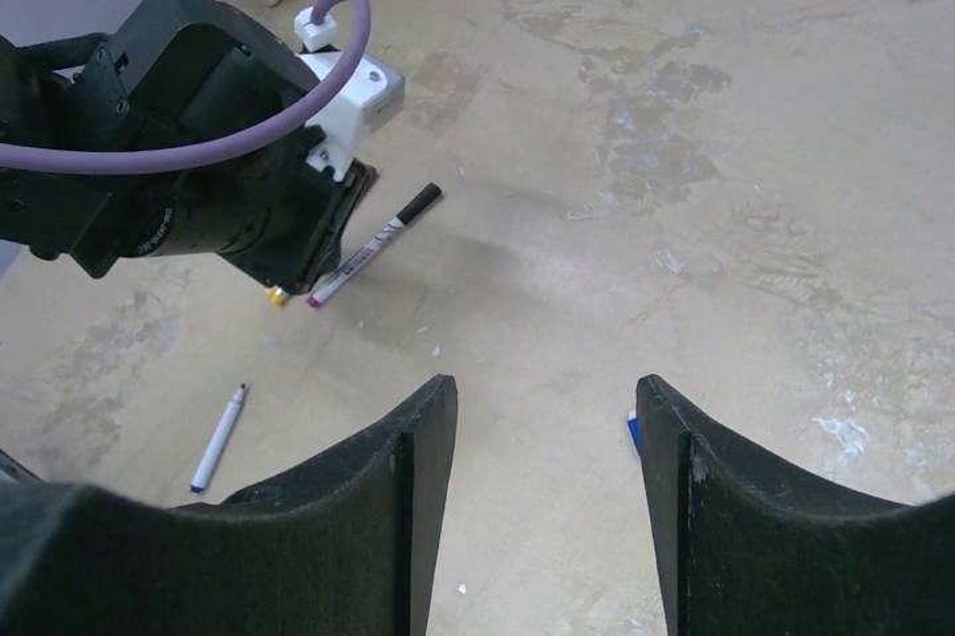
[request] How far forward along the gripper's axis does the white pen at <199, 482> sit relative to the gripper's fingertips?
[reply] 9.4 cm in the pointing direction.
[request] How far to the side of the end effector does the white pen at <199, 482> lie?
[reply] Roughly 26.4 cm to the left.
